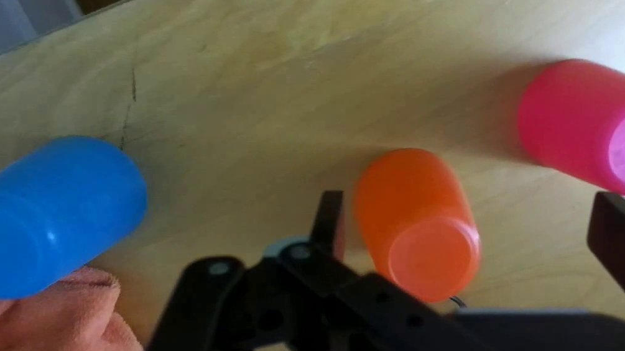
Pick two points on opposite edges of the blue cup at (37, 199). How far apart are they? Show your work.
Real size ≈ 6.5 cm
Opposite edges: (15, 163), (79, 266)
Size in the image = √((79 - 15)² + (266 - 163)²) = 121 px
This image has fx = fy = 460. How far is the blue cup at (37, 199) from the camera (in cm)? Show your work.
Distance from the camera = focal length · real size / size in the image = 460 · 6.5 / 121 = 24.7 cm
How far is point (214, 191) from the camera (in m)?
0.307
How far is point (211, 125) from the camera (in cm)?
29.4
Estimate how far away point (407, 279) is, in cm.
18.5
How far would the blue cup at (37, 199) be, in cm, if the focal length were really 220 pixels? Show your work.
Distance from the camera = focal length · real size / size in the image = 220 · 6.5 / 121 = 11.8 cm
